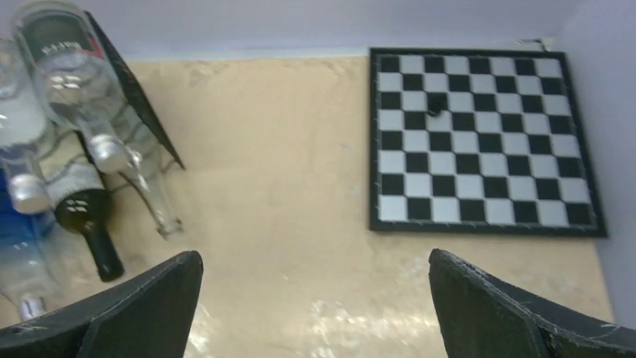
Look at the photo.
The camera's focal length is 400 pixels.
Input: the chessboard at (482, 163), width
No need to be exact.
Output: 314 mm
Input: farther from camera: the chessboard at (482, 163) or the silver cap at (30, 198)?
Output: the chessboard
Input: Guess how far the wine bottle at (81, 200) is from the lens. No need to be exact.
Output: 508 mm
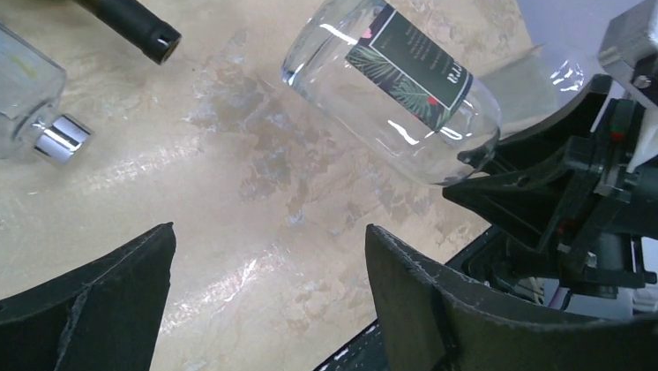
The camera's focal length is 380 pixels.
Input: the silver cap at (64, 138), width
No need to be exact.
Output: 32 mm
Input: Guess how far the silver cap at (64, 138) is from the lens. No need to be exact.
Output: 242 mm
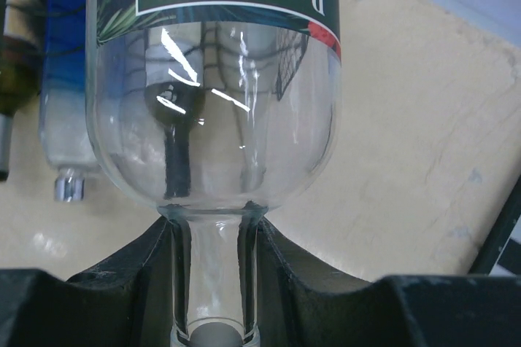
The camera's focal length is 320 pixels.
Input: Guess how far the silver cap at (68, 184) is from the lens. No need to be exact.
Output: 313 mm
